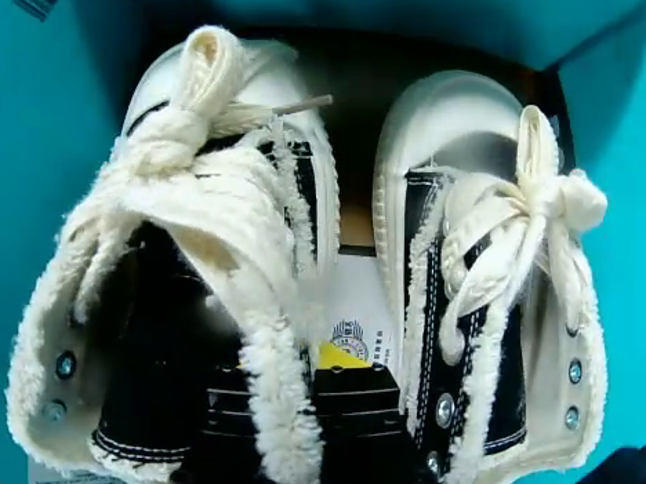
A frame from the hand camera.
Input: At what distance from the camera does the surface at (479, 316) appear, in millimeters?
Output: Close to 67 millimetres.
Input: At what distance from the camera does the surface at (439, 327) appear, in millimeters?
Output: Close to 80 millimetres.
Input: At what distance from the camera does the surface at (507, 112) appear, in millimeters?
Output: Close to 98 millimetres.
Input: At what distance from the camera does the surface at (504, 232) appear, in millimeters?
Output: Close to 75 millimetres.
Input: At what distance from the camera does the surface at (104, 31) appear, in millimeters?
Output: Close to 79 millimetres.
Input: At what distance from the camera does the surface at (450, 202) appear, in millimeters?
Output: Close to 90 millimetres.
